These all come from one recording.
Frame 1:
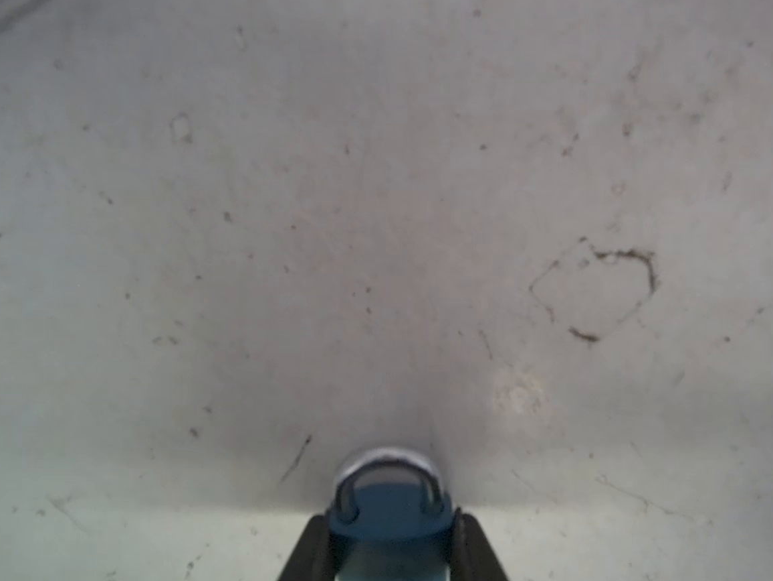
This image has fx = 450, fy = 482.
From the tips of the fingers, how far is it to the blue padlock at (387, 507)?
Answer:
1.0 centimeters.
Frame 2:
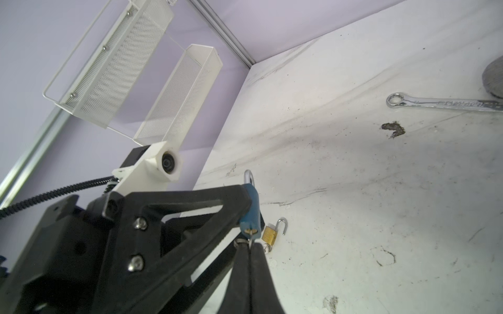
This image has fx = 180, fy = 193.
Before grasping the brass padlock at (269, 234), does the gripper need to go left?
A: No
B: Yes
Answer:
A
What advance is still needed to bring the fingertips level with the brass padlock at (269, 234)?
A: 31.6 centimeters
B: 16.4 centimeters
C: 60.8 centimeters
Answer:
B
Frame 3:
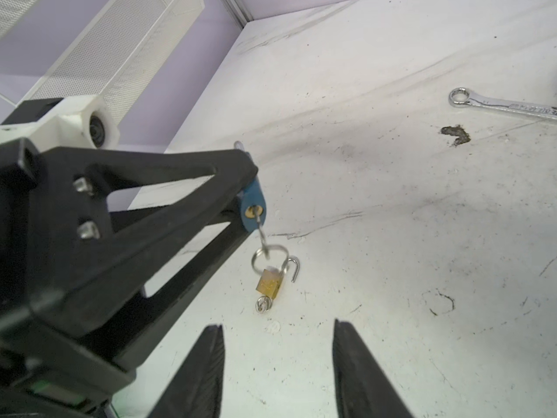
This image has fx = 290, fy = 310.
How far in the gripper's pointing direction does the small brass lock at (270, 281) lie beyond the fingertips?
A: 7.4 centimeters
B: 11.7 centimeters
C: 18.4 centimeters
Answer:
C
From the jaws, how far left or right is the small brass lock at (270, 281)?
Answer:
0.2 centimeters left.
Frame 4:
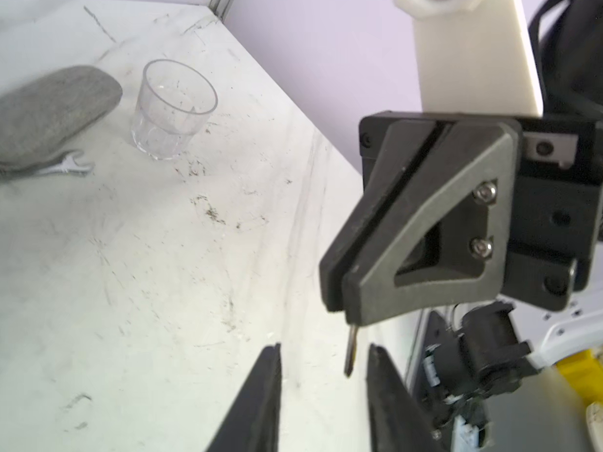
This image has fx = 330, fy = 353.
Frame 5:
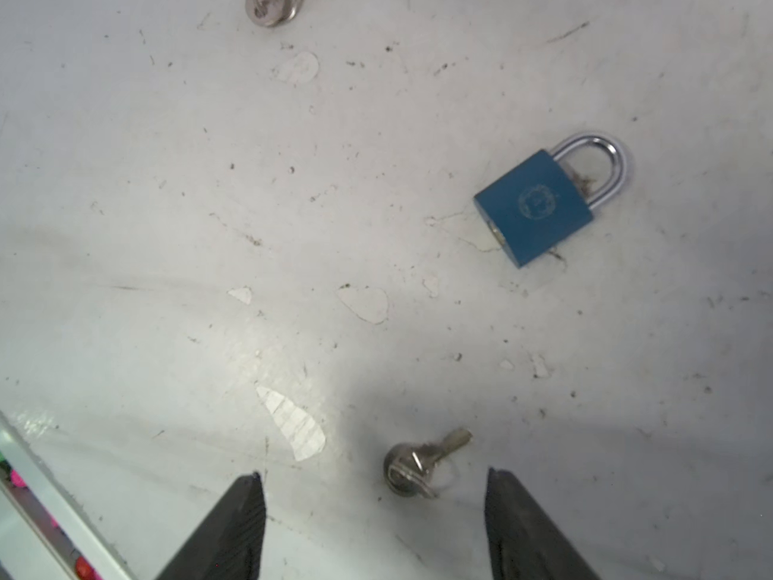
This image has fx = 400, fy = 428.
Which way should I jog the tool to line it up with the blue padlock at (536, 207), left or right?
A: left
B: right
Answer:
B
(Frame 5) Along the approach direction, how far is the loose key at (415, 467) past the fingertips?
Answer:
2.4 centimeters.
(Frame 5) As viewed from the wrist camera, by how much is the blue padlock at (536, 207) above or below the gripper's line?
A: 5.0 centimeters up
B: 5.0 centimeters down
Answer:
A
